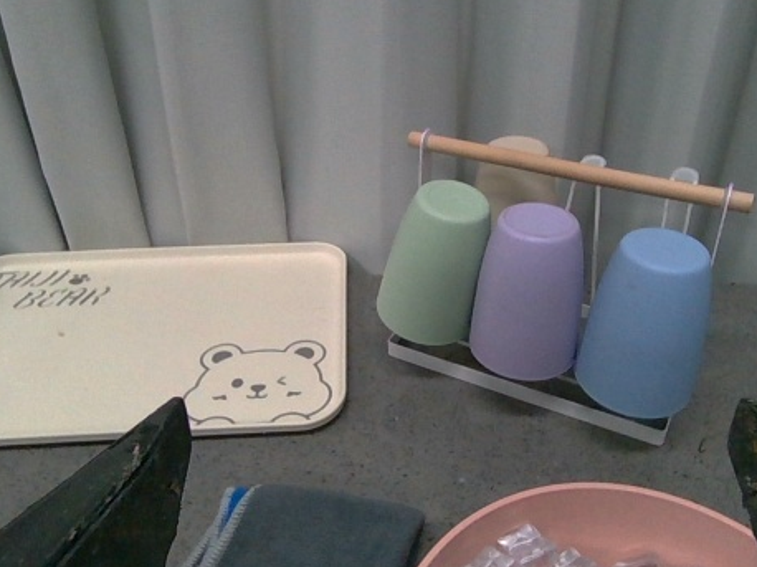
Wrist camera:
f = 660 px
**Question:** How do I get my jaws over to the pink bowl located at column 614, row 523? Need all three directions. [inches]
**Answer:** 3.9 inches right, 7.8 inches down and 5.5 inches forward, relative to the hand.

